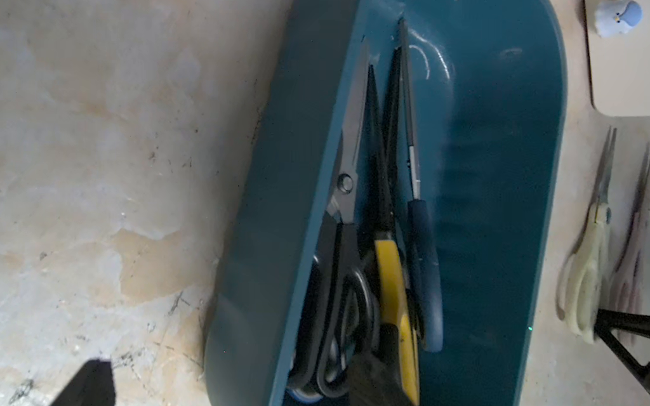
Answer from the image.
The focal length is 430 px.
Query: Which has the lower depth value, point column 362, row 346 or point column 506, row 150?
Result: Point column 362, row 346
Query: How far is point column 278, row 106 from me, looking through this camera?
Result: About 18.7 cm
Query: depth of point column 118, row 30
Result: About 15.0 cm
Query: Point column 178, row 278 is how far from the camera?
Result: About 18.4 cm
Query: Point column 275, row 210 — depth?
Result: About 16.6 cm
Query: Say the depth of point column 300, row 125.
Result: About 16.4 cm
